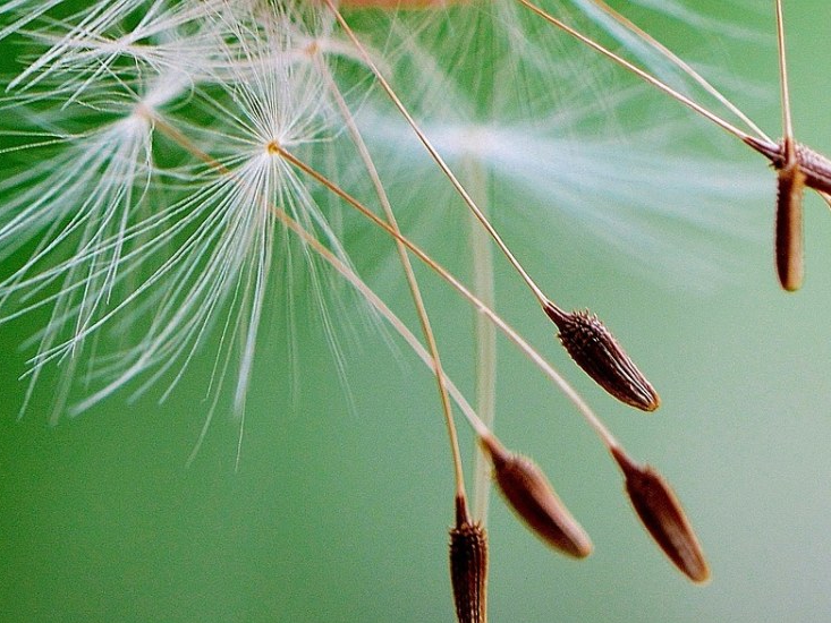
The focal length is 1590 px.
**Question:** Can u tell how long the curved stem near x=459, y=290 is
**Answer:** 10 mm

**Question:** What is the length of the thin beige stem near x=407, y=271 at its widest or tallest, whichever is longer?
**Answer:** 12 mm

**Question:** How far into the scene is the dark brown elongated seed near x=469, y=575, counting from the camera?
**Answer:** 41 mm

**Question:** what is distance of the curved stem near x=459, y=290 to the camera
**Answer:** 38 mm

